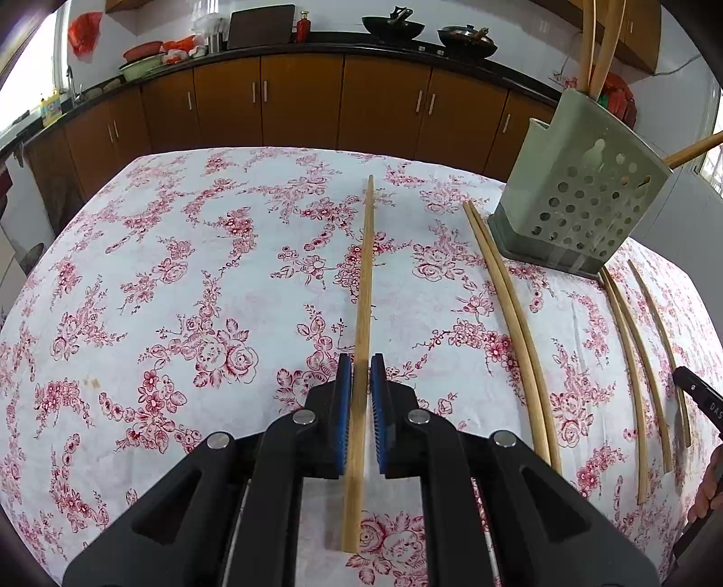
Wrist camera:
The z-distance from the camera to the surface at (339, 408) is 8.0 centimetres.
Judging by eye, the wooden chopstick located at (364, 280) is 16.1 centimetres from the camera.
The camera is separated from the surface at (141, 150) by 103.4 centimetres.
The camera is separated from the surface at (406, 290) by 16.4 centimetres.
In this photo, of the surface at (152, 394) and the green perforated utensil holder located at (574, 198), the one closer to the camera is the surface at (152, 394).
From where the picture was taken, the surface at (457, 166) is about 122.9 centimetres away.
Ranking the surface at (430, 494) and the table located at (181, 271) by depth, the farther comes out as the table located at (181, 271).
The green perforated utensil holder located at (574, 198) lies at a distance from the table located at (181, 271) of about 27.4 centimetres.
